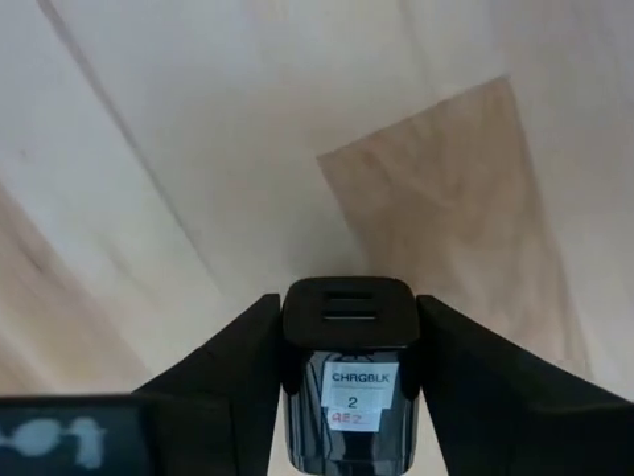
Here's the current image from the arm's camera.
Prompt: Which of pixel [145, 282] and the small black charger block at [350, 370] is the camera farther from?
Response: Pixel [145, 282] is more distant.

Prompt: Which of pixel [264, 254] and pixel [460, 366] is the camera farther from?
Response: Pixel [264, 254] is more distant.

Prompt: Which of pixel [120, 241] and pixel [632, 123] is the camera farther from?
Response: Pixel [120, 241] is more distant.

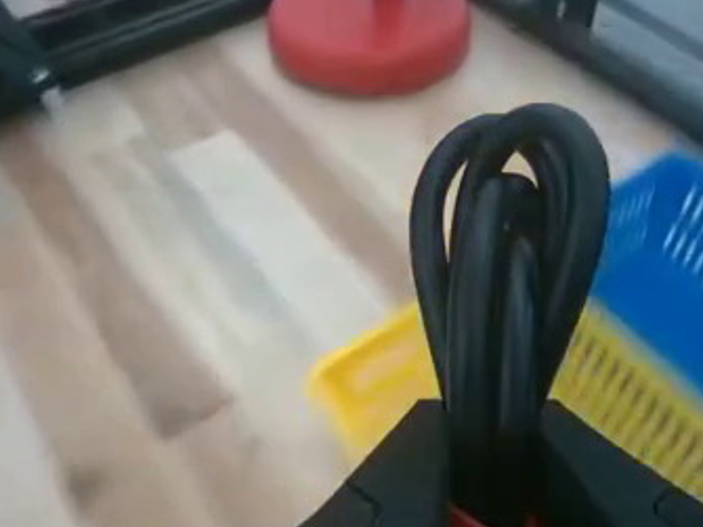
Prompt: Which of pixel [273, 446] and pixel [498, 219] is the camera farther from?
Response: Pixel [273, 446] is more distant.

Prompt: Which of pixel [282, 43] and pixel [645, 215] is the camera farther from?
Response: Pixel [282, 43] is more distant.

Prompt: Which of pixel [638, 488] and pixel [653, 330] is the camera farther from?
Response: Pixel [653, 330] is more distant.

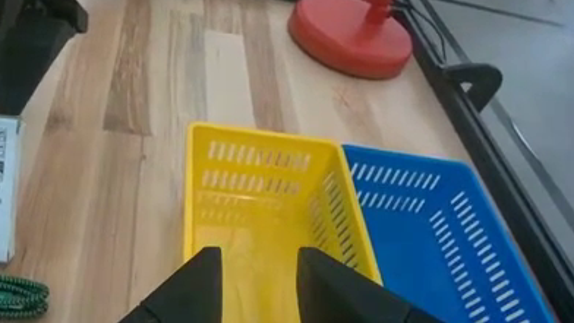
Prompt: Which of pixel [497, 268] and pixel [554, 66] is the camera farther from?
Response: Pixel [554, 66] is more distant.

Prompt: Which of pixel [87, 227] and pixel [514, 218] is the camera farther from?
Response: Pixel [514, 218] is more distant.

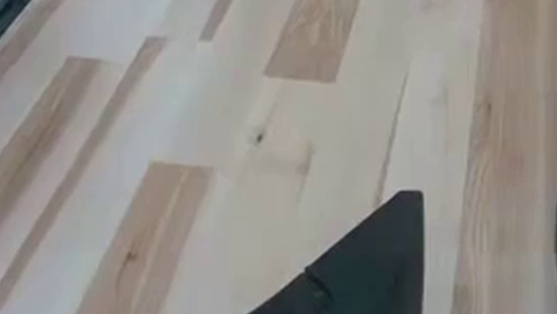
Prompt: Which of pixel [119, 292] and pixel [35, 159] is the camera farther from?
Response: Pixel [35, 159] is more distant.

